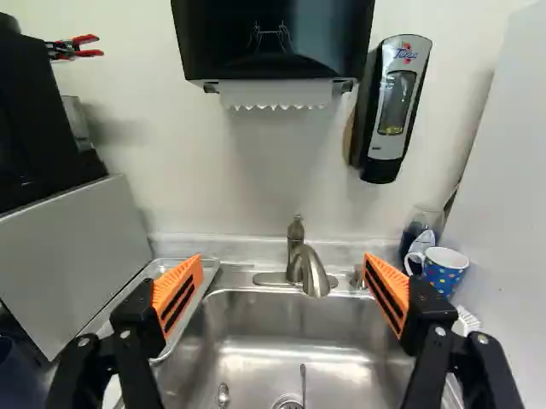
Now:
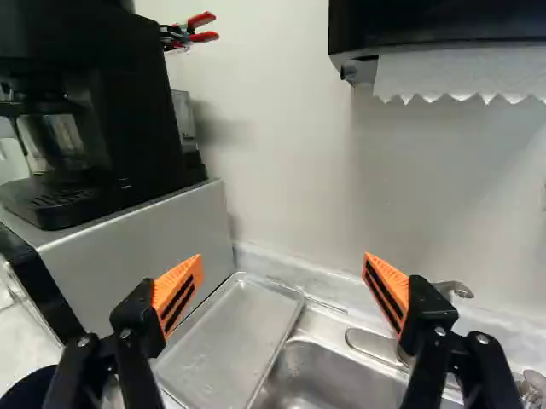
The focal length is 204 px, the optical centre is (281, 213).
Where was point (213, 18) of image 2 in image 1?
[97, 39]
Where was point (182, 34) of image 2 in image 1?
[67, 49]
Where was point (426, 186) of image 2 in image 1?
[283, 162]
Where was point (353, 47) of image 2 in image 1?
[199, 77]
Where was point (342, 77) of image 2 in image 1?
[206, 92]
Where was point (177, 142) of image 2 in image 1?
[73, 142]
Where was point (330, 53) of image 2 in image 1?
[187, 79]
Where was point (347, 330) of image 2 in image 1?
[254, 275]
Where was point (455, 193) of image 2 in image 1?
[300, 165]
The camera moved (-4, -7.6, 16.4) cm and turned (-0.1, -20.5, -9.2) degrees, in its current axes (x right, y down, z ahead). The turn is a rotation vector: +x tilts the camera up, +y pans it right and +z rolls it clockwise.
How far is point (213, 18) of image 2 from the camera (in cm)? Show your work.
Same point in image 1: (97, 39)
Lens distortion: too large to triangulate
Depth by eye ≈ 33.8 cm
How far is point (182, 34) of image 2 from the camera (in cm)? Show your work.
Same point in image 1: (67, 49)
Lens distortion: too large to triangulate
Depth by eye ≈ 36.4 cm
